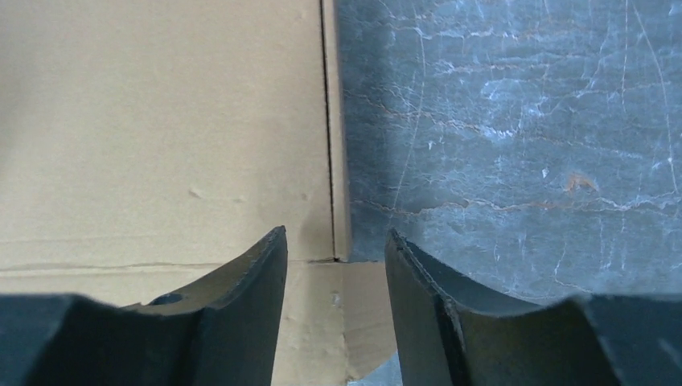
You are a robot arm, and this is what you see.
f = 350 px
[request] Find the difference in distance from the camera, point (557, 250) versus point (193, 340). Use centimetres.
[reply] 16.2 centimeters.
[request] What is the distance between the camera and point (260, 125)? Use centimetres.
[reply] 16.7 centimeters.
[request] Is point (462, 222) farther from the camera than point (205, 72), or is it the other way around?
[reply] Point (462, 222).
